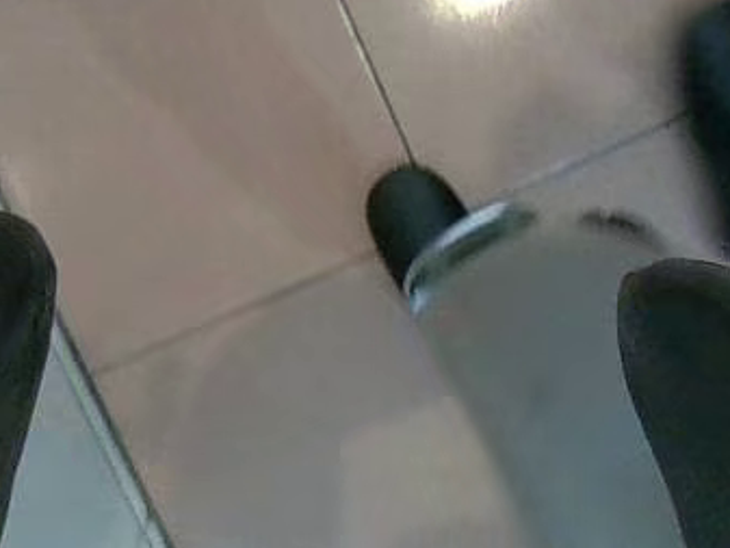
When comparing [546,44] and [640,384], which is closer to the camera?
[640,384]

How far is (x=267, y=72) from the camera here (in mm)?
628

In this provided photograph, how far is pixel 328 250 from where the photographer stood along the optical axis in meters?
0.655

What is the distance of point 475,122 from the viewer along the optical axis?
0.647 meters

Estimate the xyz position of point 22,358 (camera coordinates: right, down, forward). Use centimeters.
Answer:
(-3.4, 0.8, 8.5)

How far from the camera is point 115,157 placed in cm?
62.8

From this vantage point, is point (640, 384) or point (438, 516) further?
point (438, 516)

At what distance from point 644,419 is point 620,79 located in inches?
23.09

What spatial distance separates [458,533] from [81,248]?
1.206 feet

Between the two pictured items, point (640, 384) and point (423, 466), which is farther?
point (423, 466)

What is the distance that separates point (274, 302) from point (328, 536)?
199 mm

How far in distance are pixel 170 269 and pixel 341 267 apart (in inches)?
4.99

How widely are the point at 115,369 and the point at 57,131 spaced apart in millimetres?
183

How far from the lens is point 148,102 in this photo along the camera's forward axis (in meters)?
0.624

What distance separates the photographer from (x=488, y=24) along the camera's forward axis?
0.637 meters

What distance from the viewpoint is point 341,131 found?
2.098 ft

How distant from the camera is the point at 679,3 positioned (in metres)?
0.644

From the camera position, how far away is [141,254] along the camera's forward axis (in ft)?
2.108

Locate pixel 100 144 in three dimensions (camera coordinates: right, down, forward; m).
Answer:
(-0.193, -0.095, 0.626)

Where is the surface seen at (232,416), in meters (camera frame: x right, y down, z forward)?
(-0.102, 0.109, 0.679)

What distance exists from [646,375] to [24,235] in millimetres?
72
